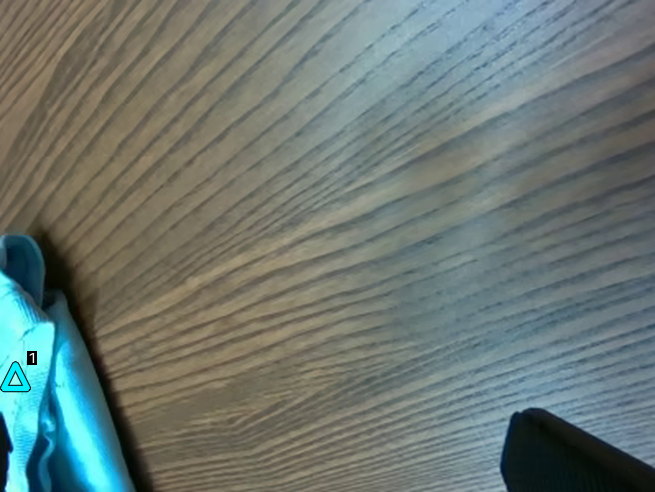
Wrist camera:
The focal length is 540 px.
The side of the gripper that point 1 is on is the left.
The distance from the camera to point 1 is 11 inches.
